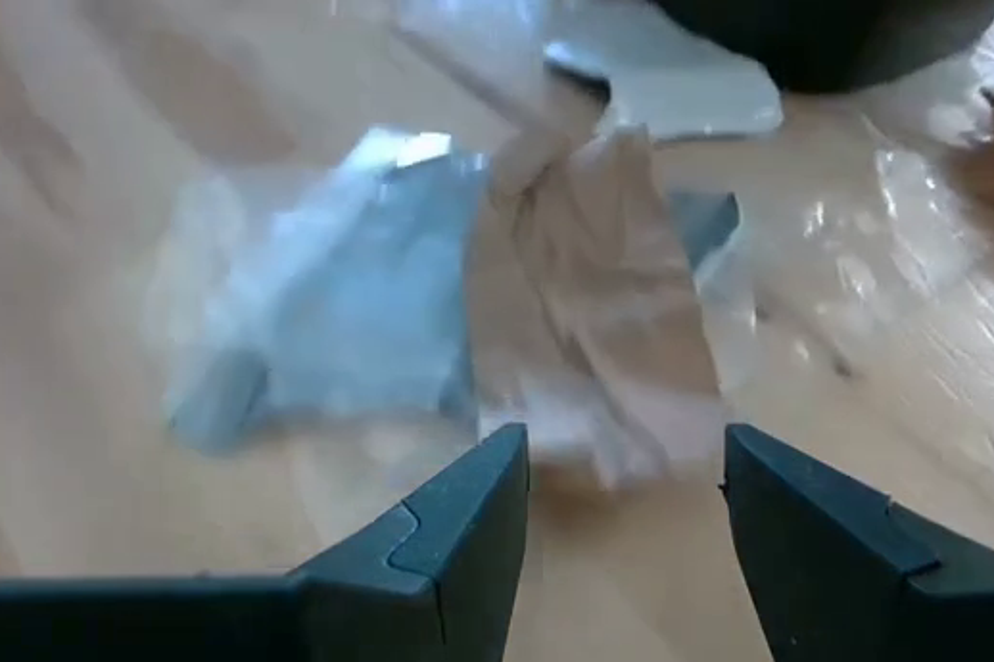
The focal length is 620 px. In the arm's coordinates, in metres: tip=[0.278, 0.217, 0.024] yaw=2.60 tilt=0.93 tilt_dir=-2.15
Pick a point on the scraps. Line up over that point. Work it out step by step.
Scraps: pixel (440, 288)
Going straight down, the gripper lands at: (611, 522)
Error right in the image ≈ -0.046 m
Error up in the image ≈ 0.067 m
Image right, in the arm's axes = (cos(yaw), sin(yaw)) = (cos(2.60), sin(2.60)) = (-0.857, 0.516)
Image up, in the arm's axes = (-sin(yaw), cos(yaw)) = (-0.516, -0.857)
Move = error right × image right + error up × image up = -0.046 × (-0.857, 0.516) + 0.067 × (-0.516, -0.857) = (0.005, -0.081) m
New position = tip + move = (0.278, 0.217) + (0.005, -0.081) = (0.283, 0.136) m
Distance to move = √(0.005² + (-0.081)²) = 0.081 m
Lined up to begin with (within 0.02 m)? 0.081 ≥ 0.02, so no
